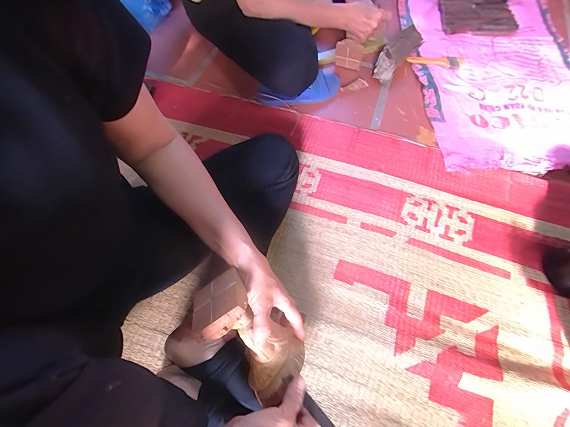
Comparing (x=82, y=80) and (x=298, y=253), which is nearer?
(x=82, y=80)

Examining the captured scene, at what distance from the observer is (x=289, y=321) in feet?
1.32

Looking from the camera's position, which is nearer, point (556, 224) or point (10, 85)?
point (10, 85)

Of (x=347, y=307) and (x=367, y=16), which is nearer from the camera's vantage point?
(x=347, y=307)

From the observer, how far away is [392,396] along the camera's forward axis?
0.44 metres

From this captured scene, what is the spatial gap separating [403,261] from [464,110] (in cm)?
46.4

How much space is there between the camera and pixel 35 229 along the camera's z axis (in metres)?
0.19

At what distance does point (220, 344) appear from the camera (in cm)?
42.3

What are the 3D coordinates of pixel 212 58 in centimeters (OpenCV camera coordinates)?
(-20.8, -44.3, 77.8)

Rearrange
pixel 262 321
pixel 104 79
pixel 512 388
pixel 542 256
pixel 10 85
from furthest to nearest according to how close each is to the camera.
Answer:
pixel 542 256
pixel 512 388
pixel 262 321
pixel 104 79
pixel 10 85

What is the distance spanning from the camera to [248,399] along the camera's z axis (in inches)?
15.38

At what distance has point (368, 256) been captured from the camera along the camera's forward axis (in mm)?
546

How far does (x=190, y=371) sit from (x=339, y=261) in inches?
12.67

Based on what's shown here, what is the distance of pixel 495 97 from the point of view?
28.02 inches

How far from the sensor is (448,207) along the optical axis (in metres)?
0.59

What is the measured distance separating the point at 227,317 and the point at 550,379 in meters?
0.53

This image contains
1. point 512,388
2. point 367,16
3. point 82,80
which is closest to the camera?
point 82,80

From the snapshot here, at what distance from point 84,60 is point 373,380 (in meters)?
0.55

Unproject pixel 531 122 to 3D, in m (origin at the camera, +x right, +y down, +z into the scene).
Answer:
(0.608, -0.224, 0.680)

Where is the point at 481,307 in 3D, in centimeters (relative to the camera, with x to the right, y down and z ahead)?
(36.3, 17.4, 50.3)

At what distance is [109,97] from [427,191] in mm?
605

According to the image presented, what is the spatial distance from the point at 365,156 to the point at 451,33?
55.4cm

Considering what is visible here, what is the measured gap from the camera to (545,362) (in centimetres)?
46.1
